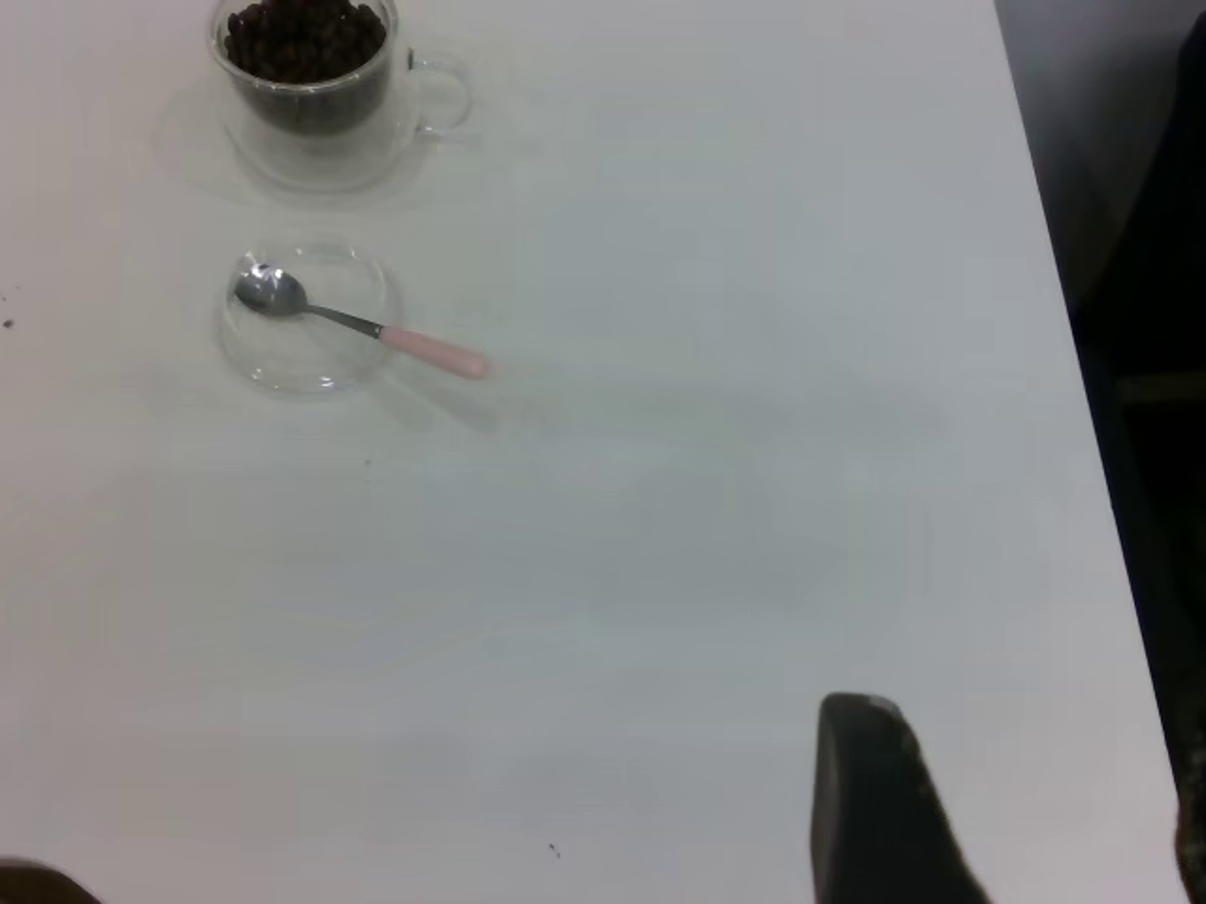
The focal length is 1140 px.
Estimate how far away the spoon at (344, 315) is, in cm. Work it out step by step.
Actual span ≈ 12.8 cm
Edges: (237, 280), (487, 363)
Span in pixels = √((487 − 237)² + (363 − 280)²) = 263 px
Distance = focal length × actual span / span in pixels = 1140 × 12.8 / 263 = 55.5 cm
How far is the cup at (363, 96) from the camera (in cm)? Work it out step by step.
Actual span ≈ 13.6 cm
Edges: (213, 96), (472, 96)
Span in pixels = 472 − 213 = 259 px
Distance = focal length × actual span / span in pixels = 1140 × 13.6 / 259 = 59.9 cm
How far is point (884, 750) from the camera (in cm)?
10.9
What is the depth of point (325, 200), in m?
0.586
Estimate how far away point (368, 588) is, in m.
0.488
